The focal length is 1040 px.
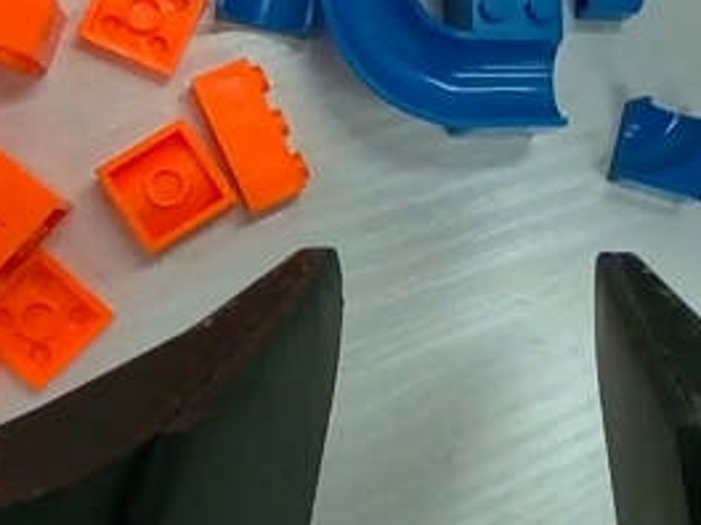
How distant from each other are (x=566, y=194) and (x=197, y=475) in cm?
11.5

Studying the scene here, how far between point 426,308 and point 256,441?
81 millimetres

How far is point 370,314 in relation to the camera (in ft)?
0.597

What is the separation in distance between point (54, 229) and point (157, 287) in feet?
0.061

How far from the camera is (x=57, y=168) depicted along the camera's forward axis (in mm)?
174

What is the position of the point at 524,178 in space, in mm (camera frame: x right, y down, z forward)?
(31, -15, 185)

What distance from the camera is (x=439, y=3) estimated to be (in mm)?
181

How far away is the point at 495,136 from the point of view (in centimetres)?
18.4

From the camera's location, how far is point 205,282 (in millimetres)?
178

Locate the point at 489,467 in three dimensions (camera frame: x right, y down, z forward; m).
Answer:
(0.025, 0.036, 0.185)

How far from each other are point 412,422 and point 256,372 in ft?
0.272

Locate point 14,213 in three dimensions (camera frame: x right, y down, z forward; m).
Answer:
(-0.048, -0.007, 0.159)

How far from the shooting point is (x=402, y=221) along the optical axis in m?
0.182

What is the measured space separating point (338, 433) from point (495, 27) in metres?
0.073

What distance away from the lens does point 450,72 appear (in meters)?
0.167

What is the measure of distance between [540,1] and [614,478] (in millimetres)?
77

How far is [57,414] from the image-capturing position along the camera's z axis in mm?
95

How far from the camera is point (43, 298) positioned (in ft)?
0.562
